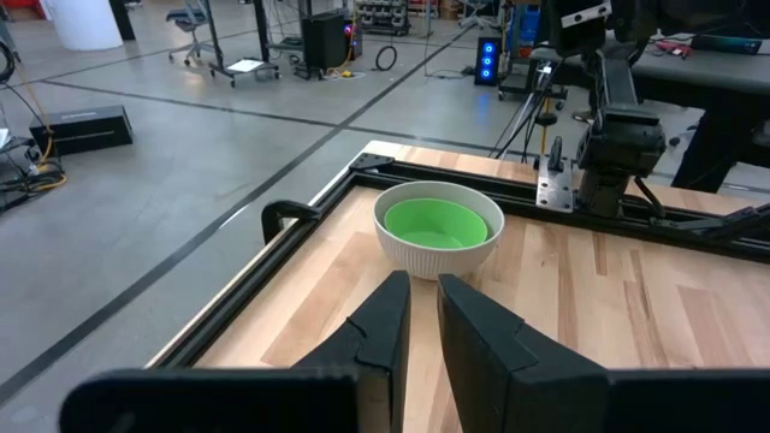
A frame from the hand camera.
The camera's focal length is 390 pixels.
Distance from the claw tips to the pale white bowl @ (x=426, y=262) is estimated at 30 centimeters.
The side offset from the fingertips to the green bowl @ (x=431, y=223) works out to 4 centimeters to the right.
For the fingertips to be even with the green bowl @ (x=431, y=223), the arm must advance 38 centimeters.
